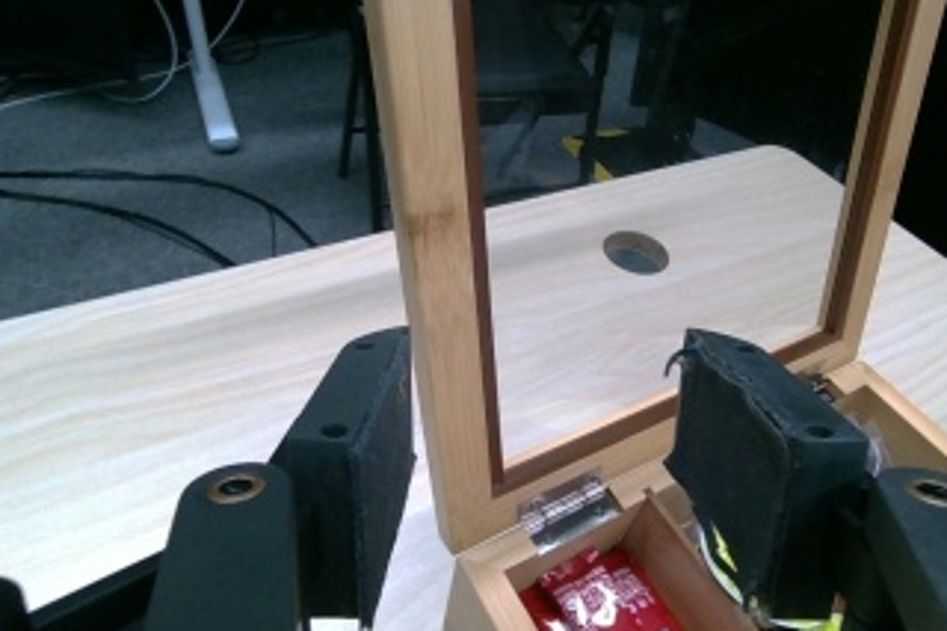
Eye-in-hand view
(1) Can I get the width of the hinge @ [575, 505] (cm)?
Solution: 1.7 centimetres
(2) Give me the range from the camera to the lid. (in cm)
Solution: 21.5 centimetres
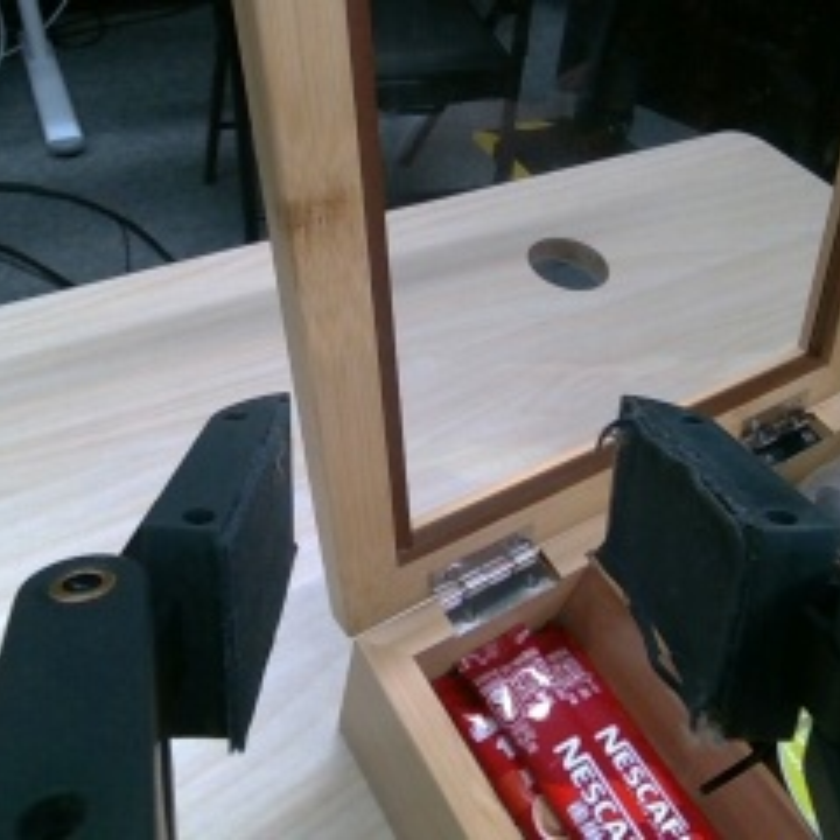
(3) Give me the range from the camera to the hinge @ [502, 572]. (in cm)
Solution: 23.1 centimetres
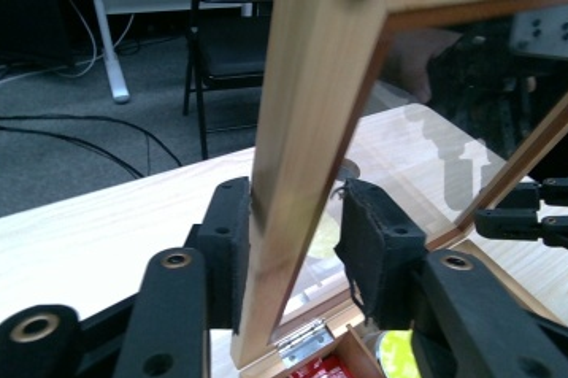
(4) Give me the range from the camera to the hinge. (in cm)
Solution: 22.9 centimetres
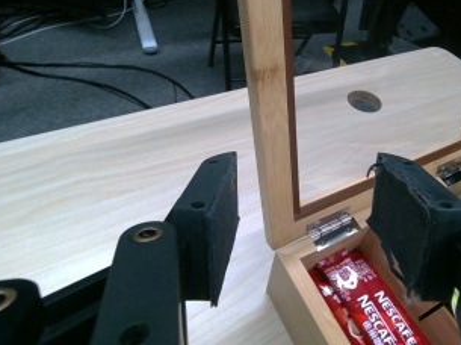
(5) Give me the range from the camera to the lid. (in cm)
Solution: 21.4 centimetres
